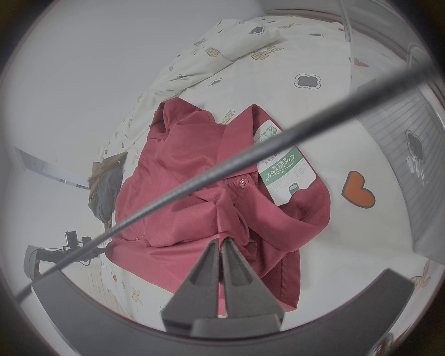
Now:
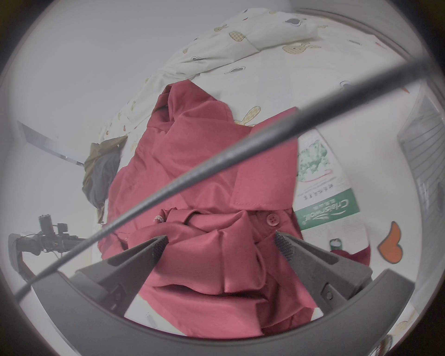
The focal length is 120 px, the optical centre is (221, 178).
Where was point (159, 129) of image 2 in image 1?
[158, 139]
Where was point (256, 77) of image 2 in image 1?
[231, 86]
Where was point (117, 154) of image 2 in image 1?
[119, 169]
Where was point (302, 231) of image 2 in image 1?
[267, 186]
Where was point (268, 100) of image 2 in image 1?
[239, 103]
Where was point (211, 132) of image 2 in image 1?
[198, 132]
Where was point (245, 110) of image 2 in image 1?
[223, 114]
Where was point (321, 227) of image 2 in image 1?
[280, 179]
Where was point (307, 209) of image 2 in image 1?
[268, 169]
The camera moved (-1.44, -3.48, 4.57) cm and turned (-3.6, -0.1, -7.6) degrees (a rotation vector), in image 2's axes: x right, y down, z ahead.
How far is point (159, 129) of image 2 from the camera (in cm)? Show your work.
Same point in image 1: (158, 139)
Lens distortion: too large to triangulate
Estimated depth: about 21.6 cm
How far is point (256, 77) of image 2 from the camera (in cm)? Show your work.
Same point in image 1: (231, 86)
Lens distortion: too large to triangulate
Estimated depth: about 17.6 cm
